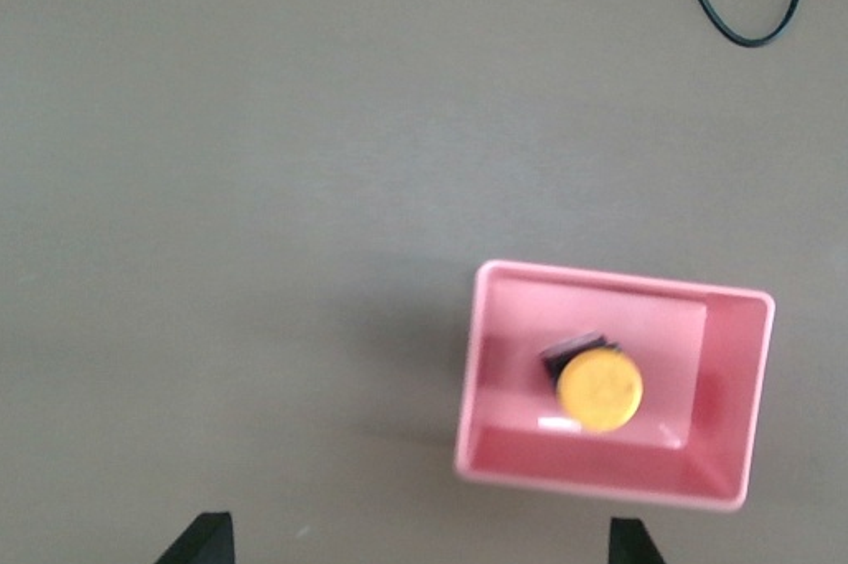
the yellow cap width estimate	0.04 m
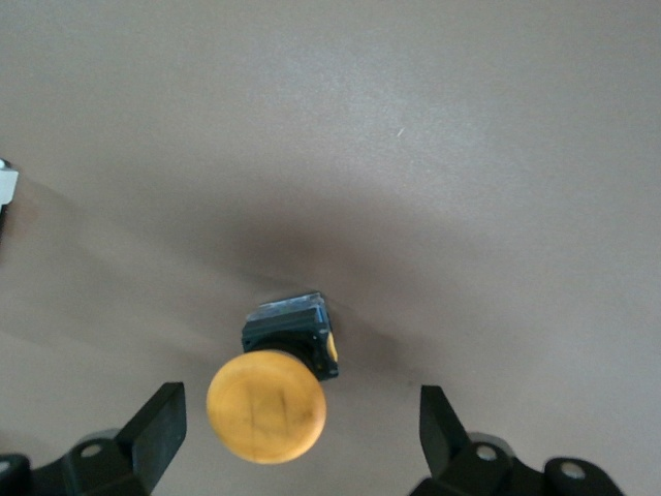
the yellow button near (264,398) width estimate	0.04 m
